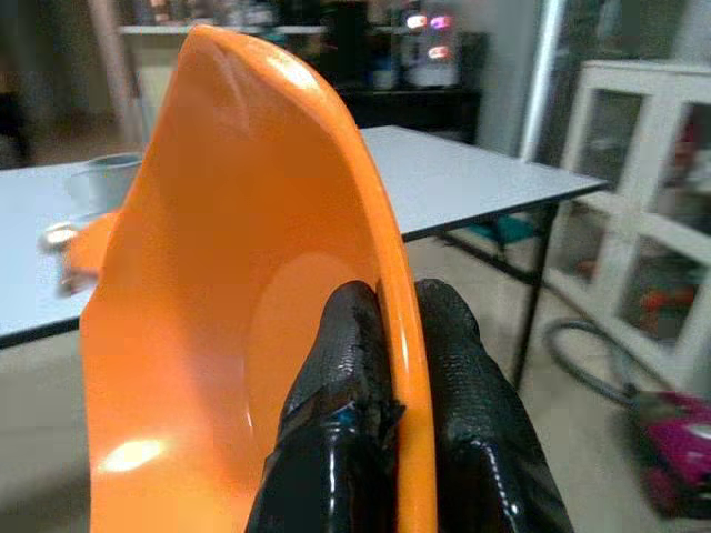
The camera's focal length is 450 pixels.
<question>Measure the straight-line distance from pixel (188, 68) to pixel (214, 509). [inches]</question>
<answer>6.0in.</answer>
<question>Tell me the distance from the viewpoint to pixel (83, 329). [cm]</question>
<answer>18.9cm.</answer>
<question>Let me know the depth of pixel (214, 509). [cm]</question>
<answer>17.0cm.</answer>
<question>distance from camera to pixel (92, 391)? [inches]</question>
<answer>7.3in.</answer>
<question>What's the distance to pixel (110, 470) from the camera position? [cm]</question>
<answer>17.8cm.</answer>
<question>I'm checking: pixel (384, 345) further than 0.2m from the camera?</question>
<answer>No.</answer>
